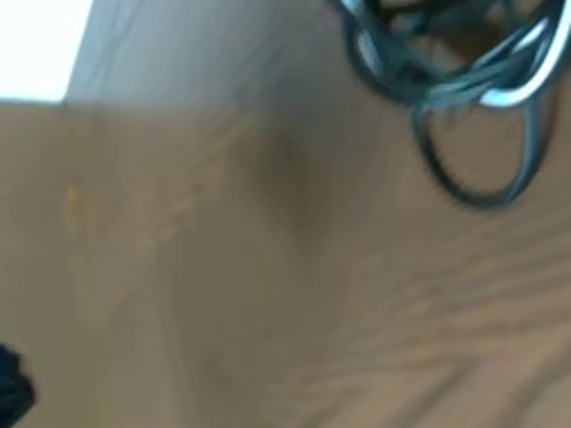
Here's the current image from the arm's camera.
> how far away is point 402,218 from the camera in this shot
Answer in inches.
12.8 inches
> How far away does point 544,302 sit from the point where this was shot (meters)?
0.246 meters
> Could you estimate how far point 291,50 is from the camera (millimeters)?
421 millimeters
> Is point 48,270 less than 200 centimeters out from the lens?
Yes
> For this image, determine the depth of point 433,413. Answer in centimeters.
30.5 centimeters
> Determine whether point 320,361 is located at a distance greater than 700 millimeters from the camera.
No
